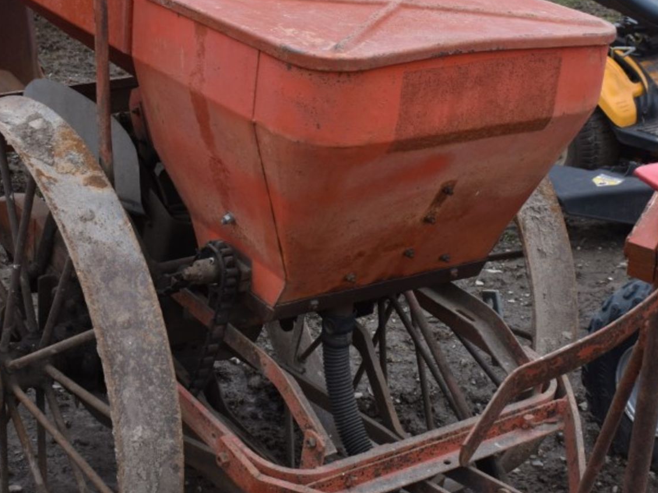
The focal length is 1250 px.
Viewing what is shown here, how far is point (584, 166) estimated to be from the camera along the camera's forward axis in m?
5.24

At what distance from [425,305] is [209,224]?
631 millimetres

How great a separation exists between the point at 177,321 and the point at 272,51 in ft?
3.22

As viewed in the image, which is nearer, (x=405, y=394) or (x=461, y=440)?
(x=461, y=440)

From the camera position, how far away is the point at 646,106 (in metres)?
5.17

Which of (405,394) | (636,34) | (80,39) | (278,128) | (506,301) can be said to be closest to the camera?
(278,128)

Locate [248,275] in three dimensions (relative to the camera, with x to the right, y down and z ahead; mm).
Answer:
(-162, 59, 2520)

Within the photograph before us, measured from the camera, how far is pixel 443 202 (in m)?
2.49

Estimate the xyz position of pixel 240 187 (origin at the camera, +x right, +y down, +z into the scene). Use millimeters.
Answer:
(-171, -113, 2409)

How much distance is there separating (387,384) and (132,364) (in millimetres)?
924

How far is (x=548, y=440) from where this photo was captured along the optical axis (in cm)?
371

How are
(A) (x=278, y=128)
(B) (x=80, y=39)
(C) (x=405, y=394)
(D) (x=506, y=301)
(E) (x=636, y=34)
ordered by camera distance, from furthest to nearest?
(E) (x=636, y=34)
(D) (x=506, y=301)
(C) (x=405, y=394)
(B) (x=80, y=39)
(A) (x=278, y=128)

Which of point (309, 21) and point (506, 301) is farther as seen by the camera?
point (506, 301)

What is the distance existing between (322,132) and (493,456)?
910mm

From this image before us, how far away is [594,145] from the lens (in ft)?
17.0

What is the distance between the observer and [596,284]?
4731mm

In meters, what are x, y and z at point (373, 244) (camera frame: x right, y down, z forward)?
(0.09, 0.00, 2.48)

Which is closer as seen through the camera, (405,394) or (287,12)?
(287,12)

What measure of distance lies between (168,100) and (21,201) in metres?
0.97

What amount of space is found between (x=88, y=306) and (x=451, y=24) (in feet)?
2.80

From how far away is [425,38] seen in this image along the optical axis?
2237 mm

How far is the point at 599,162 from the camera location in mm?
5249

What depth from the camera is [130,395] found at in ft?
7.51
